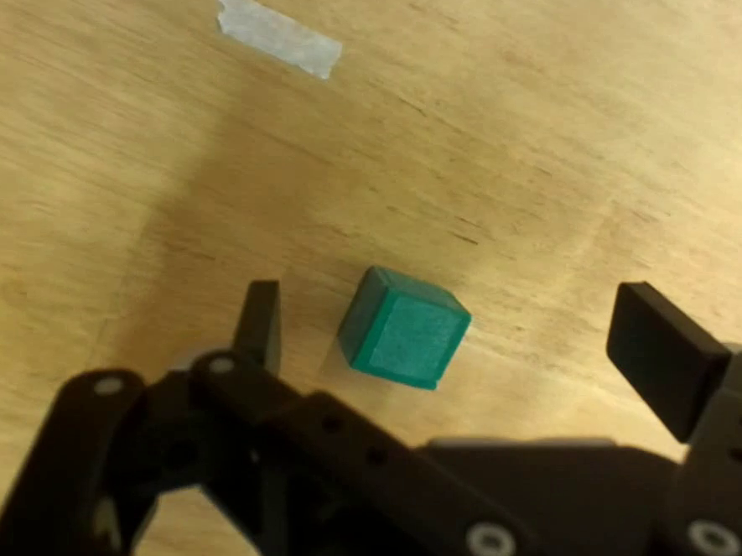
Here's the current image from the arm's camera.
From this vantage point, how far off is the green block seen at (407, 333)? Give it in cm. Use a full sentence. -> The image puts the green block seen at (407, 333) at a depth of 22.0 cm.
the green block seen at (407, 333) how wide
Give it in cm. Use a full sentence. -> Width-wise, the green block seen at (407, 333) comes in at 4.2 cm.
